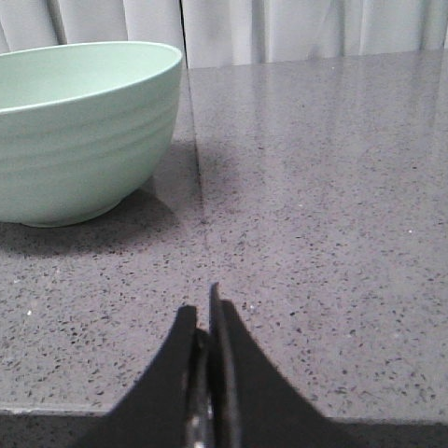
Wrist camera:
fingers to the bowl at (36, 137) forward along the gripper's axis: 0.133 m.
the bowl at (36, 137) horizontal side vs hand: Left.
